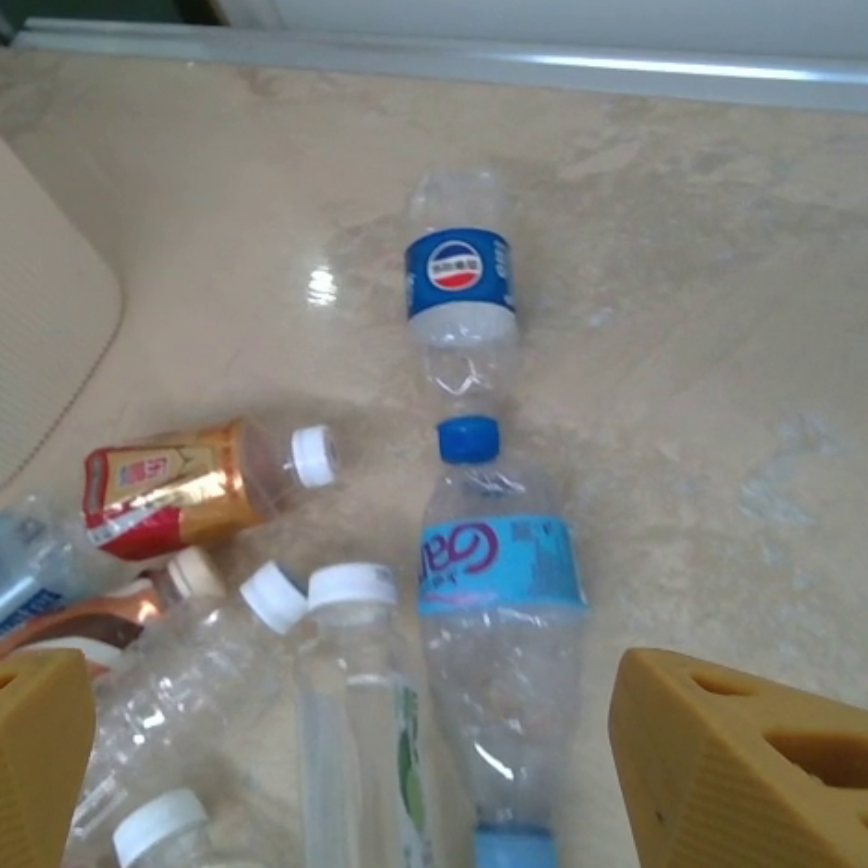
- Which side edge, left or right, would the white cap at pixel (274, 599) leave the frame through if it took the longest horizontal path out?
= right
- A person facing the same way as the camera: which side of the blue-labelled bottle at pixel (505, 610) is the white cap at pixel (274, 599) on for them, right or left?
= left
